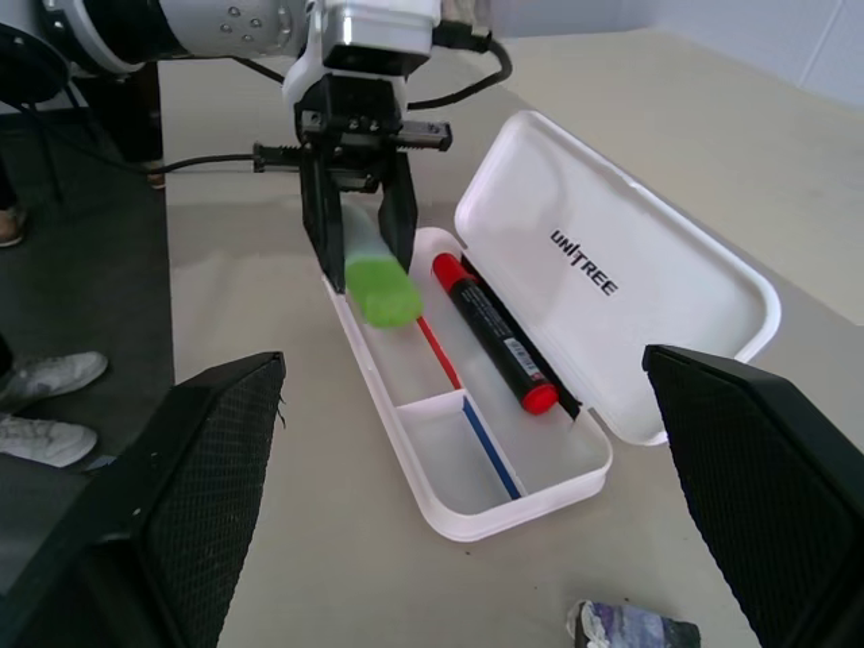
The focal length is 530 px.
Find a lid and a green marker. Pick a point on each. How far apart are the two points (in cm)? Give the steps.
Lid: at (596, 263), depth ≈ 25.9 cm
Green marker: at (388, 300), depth ≈ 23.9 cm
Difference across the image ≈ 10.2 cm
Depth difference = 25.9 - 23.9 = 2.0 cm
Total distance = √(difference across the image² + depth difference²) = √(10.2² + 2.0²) = 10.4 cm
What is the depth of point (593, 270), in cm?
26.0
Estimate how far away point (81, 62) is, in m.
0.29
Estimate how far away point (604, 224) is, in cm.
25.7
